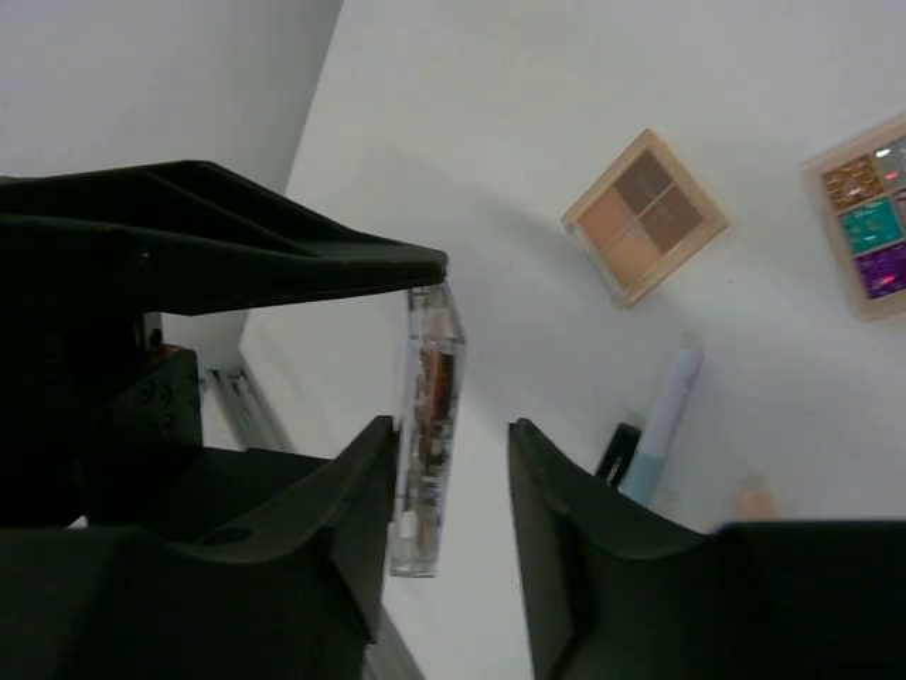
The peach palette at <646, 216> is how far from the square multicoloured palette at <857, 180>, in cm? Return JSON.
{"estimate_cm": 9.1}
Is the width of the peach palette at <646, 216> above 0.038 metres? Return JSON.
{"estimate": true}
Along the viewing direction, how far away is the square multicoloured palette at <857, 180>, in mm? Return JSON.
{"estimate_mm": 221}
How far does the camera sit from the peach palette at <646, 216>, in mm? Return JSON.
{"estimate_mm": 286}
